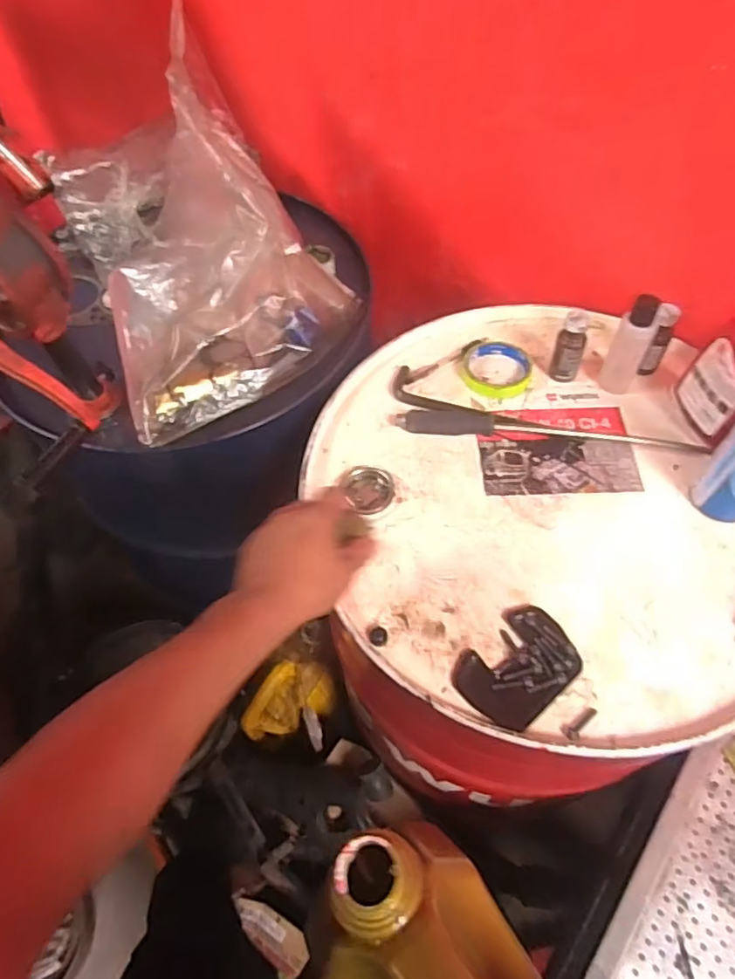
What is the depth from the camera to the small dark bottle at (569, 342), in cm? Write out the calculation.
Edge pixels: (579, 310), (560, 382)
Real size across the line of sight ≈ 9.0 cm
Size in the image = √((579 - 560)² + (382 - 310)²) = 74 px
Focal length ≈ 610 px
Distance = focal length × real size / size in the image = 610 × 9.0 / 74 = 74.2 cm
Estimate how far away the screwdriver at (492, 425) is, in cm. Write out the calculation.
Edge pixels: (394, 423), (705, 447)
Real size across the line of sight ≈ 37.0 cm
Size in the image = √((705 - 394)² + (447 - 423)²) = 312 px
Distance = focal length × real size / size in the image = 610 × 37.0 / 312 = 72.3 cm
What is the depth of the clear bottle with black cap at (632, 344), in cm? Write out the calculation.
Edge pixels: (652, 295), (608, 392)
Real size across the line of sight ≈ 12.6 cm
Size in the image = √((652 - 608)² + (392 - 295)²) = 107 px
Distance = focal length × real size / size in the image = 610 × 12.6 / 107 = 71.8 cm
